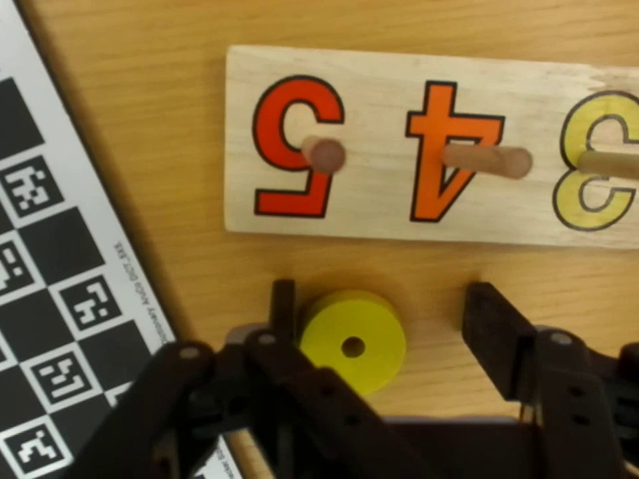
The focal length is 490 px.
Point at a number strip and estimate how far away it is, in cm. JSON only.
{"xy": [535, 126], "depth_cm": 14.3}
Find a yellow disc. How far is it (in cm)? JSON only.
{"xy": [357, 363], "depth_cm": 16.3}
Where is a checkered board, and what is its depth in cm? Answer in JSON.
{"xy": [3, 265], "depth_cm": 15.1}
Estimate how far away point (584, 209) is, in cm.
14.9
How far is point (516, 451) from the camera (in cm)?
8.8
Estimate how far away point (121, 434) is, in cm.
8.9
